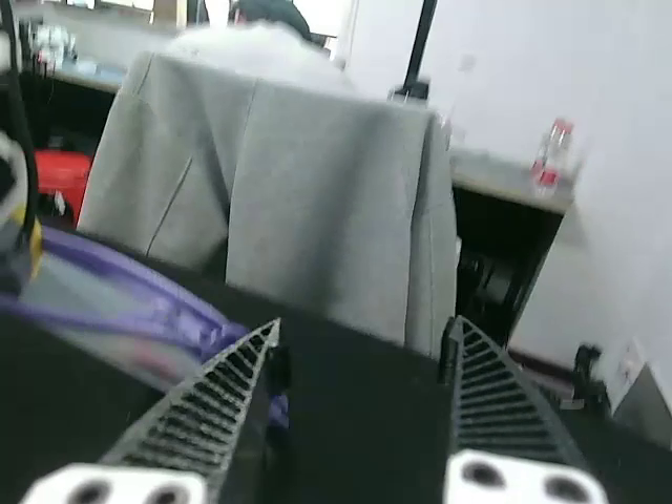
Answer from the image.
[request] how far away is the grey jacket near (274, 179) from the camera in this shot
[reply] 59.2 cm
[request] Find the depth of point (109, 437).
[reply] 30.9 cm
[request] I need to know: is point (56, 353) over 16 cm from the camera?
[reply] Yes
[request] How far into the scene is point (608, 86), counting from the camera?
[reply] 148.8 cm
[request] I need the actual distance from the grey jacket near (274, 179) to point (380, 156), not the on-screen one.
[reply] 13.5 cm
[request] Which one's nearer, point (196, 449) or point (323, 344)?
[reply] Point (196, 449)
